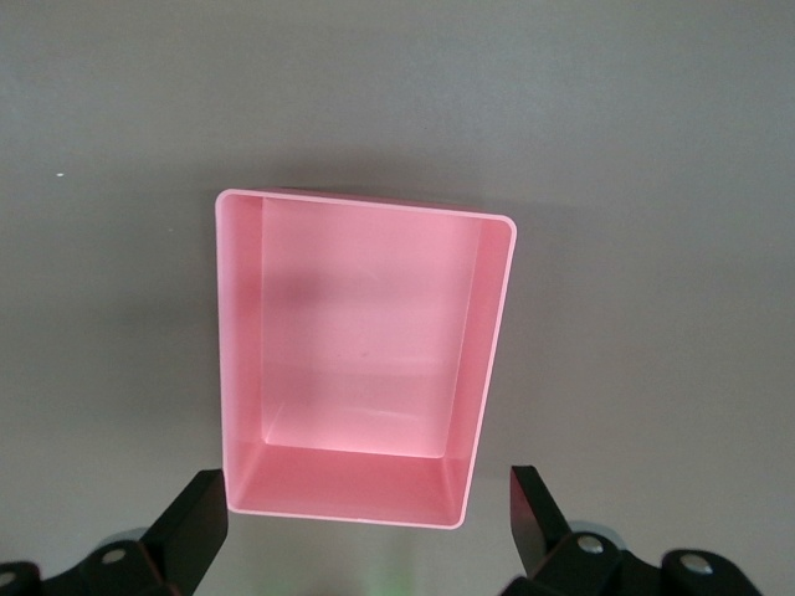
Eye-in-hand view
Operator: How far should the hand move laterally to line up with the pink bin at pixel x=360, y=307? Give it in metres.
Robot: left: 0.028 metres
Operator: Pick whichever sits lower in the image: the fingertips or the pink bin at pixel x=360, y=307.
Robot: the fingertips
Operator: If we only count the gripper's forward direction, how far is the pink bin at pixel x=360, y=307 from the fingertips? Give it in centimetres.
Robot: approximately 35.5 centimetres
